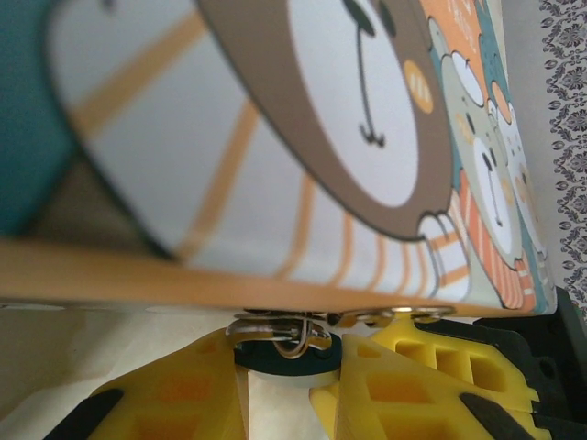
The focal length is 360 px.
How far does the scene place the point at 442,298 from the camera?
73mm

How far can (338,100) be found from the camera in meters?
0.061

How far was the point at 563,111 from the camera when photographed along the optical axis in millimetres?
518

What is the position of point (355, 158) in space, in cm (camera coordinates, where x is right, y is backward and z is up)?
(1.1, -6.1, 1.1)

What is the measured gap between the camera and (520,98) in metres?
0.549

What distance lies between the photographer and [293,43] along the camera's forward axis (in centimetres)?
5.5

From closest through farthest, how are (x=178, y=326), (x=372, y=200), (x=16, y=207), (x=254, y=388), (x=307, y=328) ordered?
1. (x=16, y=207)
2. (x=372, y=200)
3. (x=307, y=328)
4. (x=178, y=326)
5. (x=254, y=388)

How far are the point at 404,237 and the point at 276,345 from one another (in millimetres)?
39

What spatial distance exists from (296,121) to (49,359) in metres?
0.087

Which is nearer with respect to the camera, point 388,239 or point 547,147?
point 388,239

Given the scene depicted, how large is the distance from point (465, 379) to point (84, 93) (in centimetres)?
12.6

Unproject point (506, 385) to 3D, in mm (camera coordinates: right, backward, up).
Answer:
(68, -111, -50)

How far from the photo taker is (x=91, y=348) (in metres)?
0.097

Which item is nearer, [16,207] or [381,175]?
[16,207]

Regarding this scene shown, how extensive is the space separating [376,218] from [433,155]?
0.032 meters

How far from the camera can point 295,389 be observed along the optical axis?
0.154 m

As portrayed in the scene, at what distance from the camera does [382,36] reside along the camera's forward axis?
7.6 centimetres

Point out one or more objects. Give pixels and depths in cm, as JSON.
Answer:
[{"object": "tiny padlock", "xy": [292, 364], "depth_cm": 8.4}]
